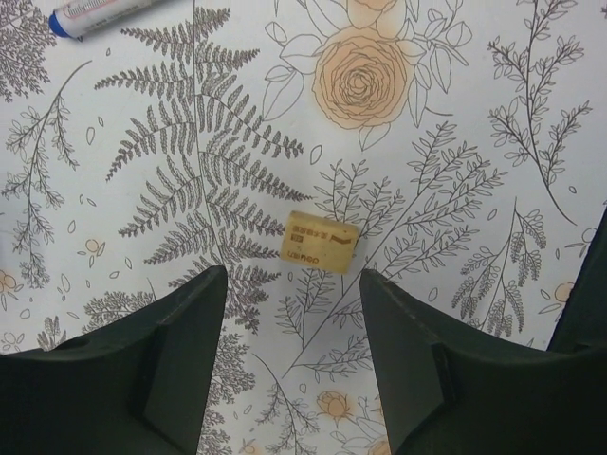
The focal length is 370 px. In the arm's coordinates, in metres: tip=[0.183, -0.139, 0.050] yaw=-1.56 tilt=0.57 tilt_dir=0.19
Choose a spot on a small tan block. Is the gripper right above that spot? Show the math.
Small tan block: pixel (317, 242)
Where the gripper would land: (299, 254)
Gap right in the picture: about 0.008 m
Gap up in the picture: about 0.006 m
Picture right, in the arm's axes = (cos(yaw), sin(yaw)) = (cos(-1.56), sin(-1.56)) = (0.011, -1.000)
Picture up, in the arm's axes = (-sin(yaw), cos(yaw)) = (1.000, 0.011)
Move = gap right * picture right + gap up * picture up = 0.008 * (0.011, -1.000) + 0.006 * (1.000, 0.011) = (0.006, -0.008) m
Goal = tip + move = (0.183, -0.139) + (0.006, -0.008) = (0.189, -0.147) m
Length of the move = sqrt(0.006^2 + (-0.008)^2) = 0.010 m
Lined up (within 0.02 m)? 0.010 < 0.02, so yes
